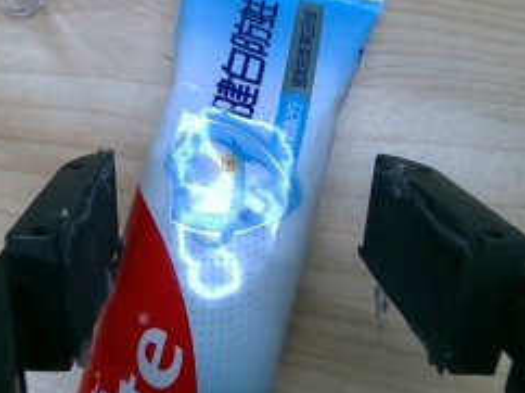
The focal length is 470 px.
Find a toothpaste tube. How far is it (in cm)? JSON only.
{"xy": [278, 14], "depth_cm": 13.1}
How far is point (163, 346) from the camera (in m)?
0.097
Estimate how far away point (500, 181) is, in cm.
13.3
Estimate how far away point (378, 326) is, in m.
0.125
